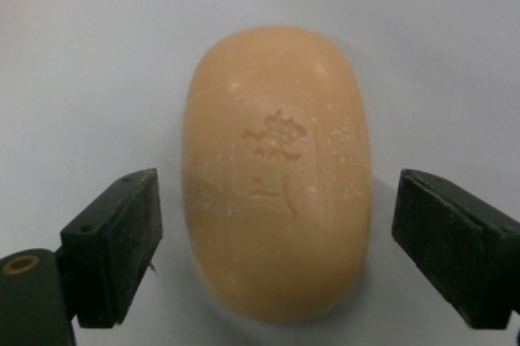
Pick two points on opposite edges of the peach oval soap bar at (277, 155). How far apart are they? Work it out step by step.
Physical size: about 9.0 cm
Endpoints: (277, 27), (277, 320)
Size in the image = 320 - 27 = 293 px
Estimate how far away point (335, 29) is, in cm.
11.4
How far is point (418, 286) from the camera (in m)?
0.106
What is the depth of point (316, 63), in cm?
9.4
